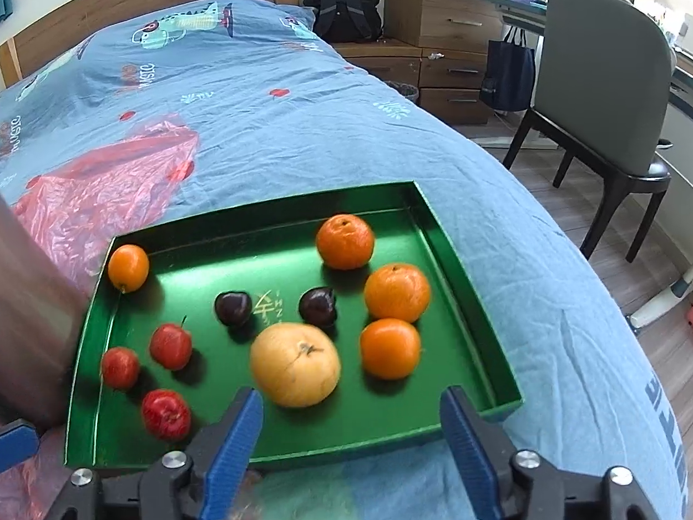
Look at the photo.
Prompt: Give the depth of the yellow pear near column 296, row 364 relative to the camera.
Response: About 18 centimetres.

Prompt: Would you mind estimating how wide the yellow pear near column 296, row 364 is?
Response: Looks like 5 centimetres.

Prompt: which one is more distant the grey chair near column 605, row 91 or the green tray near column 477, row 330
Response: The grey chair is farther.

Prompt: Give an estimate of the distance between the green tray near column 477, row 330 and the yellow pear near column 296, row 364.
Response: Looks like 13 centimetres.

